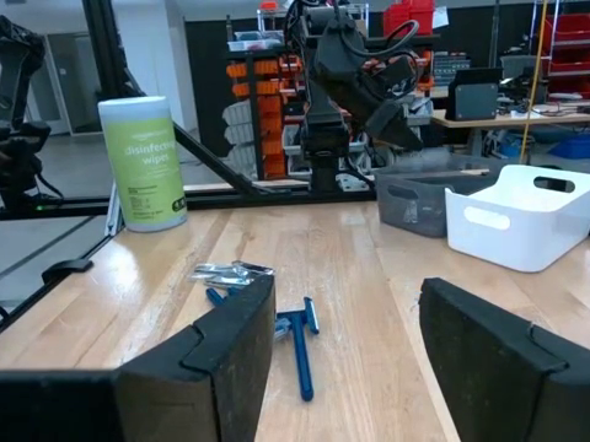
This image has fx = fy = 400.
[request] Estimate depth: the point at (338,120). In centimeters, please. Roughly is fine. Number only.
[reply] 72
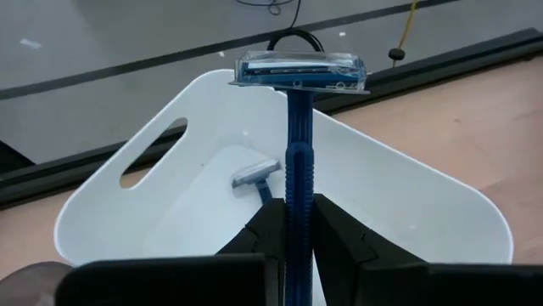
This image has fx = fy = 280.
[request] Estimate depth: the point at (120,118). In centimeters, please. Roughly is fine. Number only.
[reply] 141
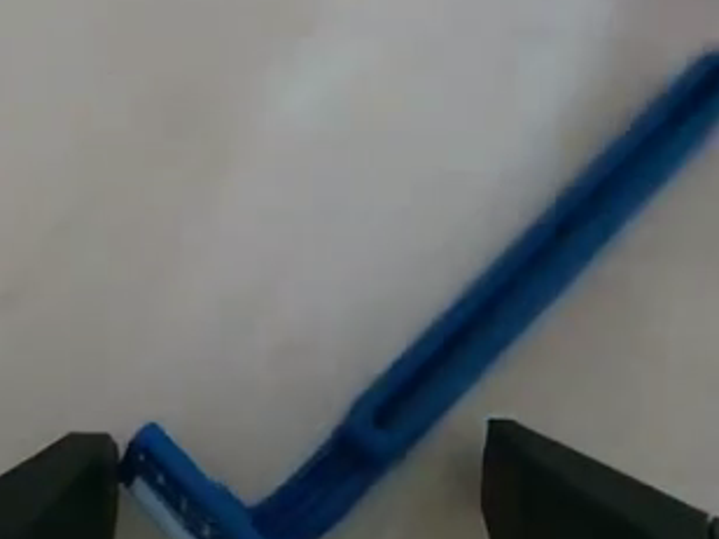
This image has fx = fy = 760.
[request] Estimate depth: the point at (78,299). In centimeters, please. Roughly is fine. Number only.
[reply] 10
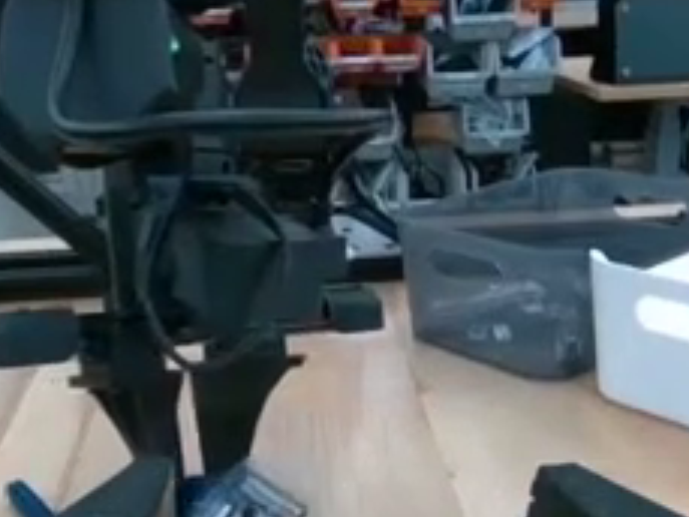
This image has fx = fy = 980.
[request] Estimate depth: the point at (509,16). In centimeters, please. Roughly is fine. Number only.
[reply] 244
